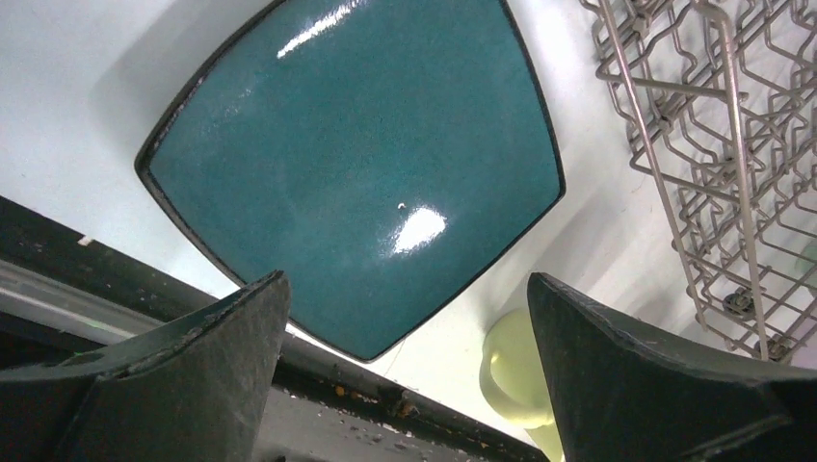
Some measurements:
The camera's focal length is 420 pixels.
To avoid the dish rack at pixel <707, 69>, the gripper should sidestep left.
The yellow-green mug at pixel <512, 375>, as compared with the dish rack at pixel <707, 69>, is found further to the left in the image.
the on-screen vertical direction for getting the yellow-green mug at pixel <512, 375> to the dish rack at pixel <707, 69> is up
